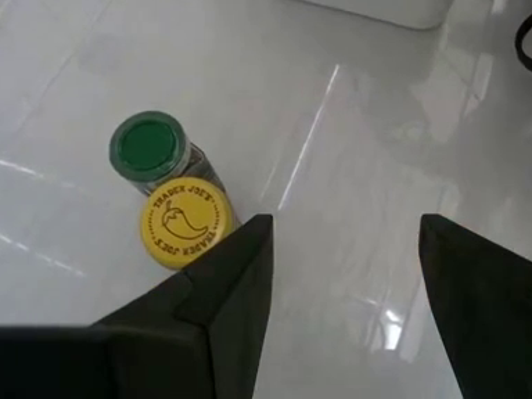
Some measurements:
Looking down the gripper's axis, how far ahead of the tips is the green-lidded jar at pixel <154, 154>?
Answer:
Around 14.1 centimetres
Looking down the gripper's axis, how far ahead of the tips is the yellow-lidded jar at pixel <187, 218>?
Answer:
Around 11.4 centimetres
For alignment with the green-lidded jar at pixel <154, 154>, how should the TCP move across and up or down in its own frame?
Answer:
9.7 centimetres to the left; 3.1 centimetres down
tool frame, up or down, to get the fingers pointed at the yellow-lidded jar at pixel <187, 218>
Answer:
Down
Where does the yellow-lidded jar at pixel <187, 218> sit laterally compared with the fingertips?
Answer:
7.4 centimetres to the left
